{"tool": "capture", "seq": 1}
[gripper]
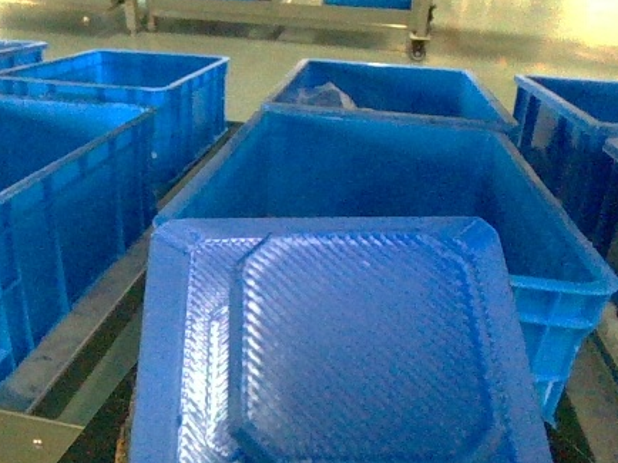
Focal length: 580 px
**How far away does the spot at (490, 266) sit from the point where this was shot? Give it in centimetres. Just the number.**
6.9

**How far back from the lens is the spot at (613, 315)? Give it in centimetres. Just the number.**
69.0

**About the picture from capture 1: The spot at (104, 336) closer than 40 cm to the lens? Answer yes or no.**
no

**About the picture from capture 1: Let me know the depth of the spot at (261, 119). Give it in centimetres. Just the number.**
75.9

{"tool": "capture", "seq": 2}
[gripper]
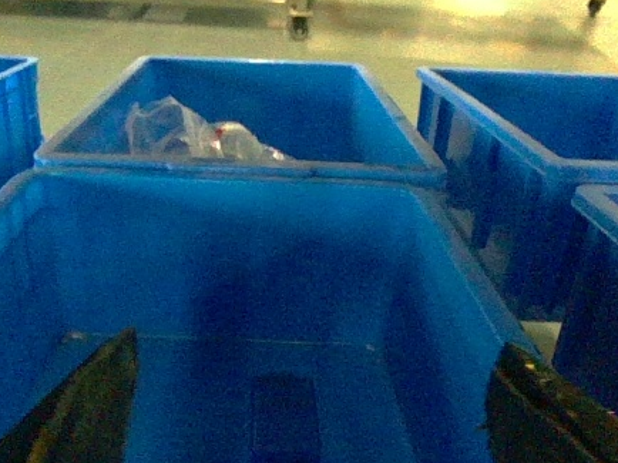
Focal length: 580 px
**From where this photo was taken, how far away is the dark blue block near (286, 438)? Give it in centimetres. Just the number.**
36.7

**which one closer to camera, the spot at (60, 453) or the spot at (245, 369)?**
spot at (60, 453)

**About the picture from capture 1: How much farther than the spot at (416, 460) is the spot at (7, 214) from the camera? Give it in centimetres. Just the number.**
39.5

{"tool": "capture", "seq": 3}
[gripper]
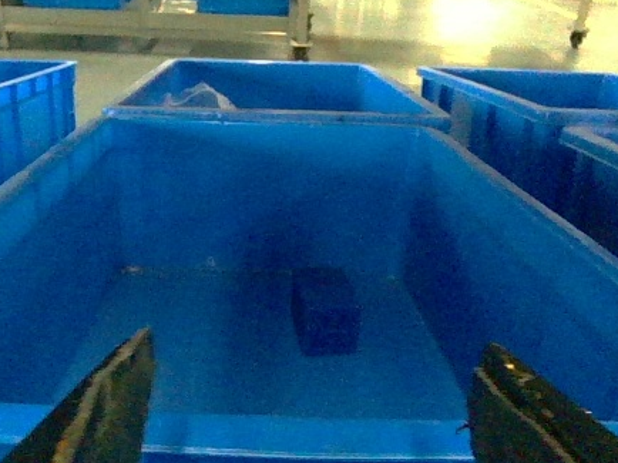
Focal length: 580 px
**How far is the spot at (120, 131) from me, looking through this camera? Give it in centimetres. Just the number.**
53.2

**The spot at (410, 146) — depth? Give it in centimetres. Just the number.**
55.6

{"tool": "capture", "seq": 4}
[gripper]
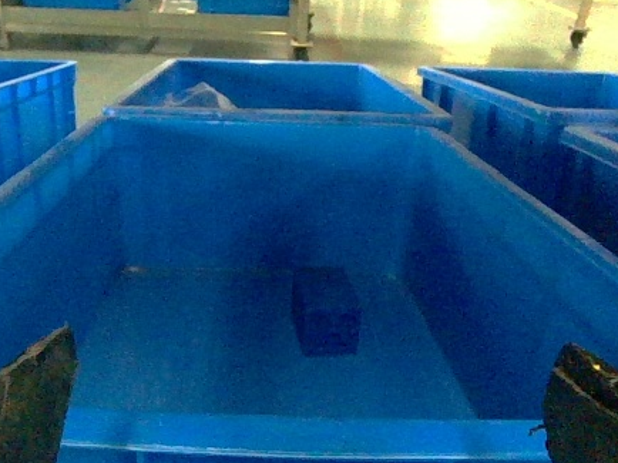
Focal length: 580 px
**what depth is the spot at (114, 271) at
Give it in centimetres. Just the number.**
54.8

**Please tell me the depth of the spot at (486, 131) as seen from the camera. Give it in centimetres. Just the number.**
76.4

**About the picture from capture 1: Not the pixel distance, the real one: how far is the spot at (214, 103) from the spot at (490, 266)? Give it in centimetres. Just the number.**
117.7

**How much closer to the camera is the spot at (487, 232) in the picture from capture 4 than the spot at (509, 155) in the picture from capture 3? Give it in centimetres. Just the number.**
29.5

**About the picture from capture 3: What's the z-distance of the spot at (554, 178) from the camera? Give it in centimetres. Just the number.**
59.9

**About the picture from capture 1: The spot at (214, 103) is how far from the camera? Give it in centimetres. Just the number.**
119.3

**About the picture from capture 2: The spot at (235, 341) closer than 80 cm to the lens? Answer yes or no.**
yes

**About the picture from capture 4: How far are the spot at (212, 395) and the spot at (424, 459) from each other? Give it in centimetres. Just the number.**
29.4

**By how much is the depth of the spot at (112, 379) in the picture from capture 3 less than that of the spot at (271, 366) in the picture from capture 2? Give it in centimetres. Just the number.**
40.7

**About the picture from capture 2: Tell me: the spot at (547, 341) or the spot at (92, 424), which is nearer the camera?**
spot at (92, 424)

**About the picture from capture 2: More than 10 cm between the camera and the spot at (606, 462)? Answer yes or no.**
no

